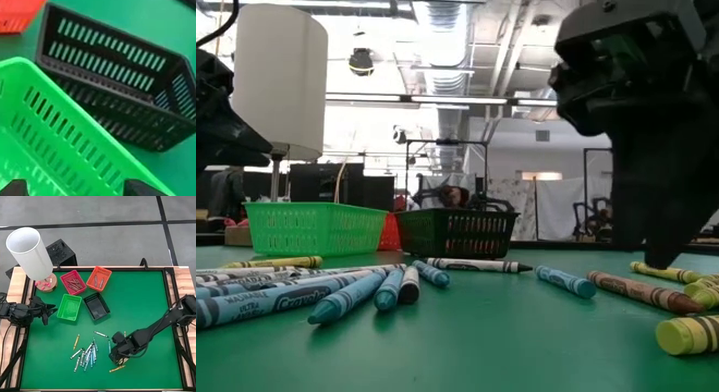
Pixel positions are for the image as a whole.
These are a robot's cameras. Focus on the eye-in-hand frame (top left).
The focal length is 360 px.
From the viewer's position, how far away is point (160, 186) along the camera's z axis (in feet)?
0.746

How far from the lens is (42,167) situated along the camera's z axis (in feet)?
0.892

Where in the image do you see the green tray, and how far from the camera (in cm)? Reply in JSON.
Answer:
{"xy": [39, 163], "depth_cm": 27.3}

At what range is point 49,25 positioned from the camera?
1.171 feet

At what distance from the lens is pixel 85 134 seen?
248mm

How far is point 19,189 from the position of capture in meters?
0.093

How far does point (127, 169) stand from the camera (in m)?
0.238

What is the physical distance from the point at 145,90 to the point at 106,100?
4.94 inches

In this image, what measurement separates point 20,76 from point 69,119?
4.7 cm

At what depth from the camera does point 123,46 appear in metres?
0.397

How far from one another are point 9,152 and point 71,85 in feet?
0.234

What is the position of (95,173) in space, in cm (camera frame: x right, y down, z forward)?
(-0.2, 5.2, 25.1)

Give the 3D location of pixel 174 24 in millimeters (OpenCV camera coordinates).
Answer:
(126, -125, 666)

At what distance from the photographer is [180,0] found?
2.587 feet
